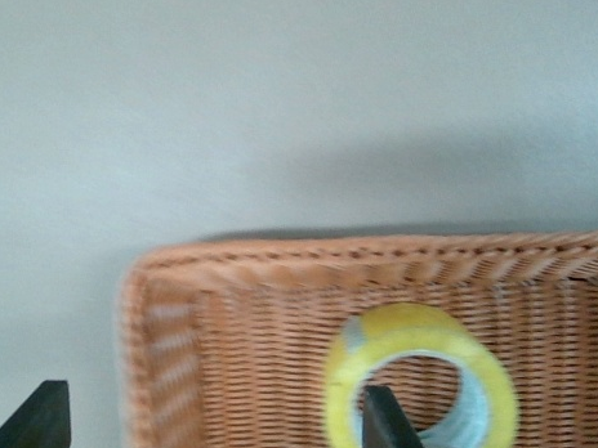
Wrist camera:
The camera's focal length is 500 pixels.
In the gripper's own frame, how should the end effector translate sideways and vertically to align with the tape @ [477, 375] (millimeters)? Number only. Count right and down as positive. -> [146, 39]
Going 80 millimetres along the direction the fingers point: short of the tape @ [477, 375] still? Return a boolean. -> True
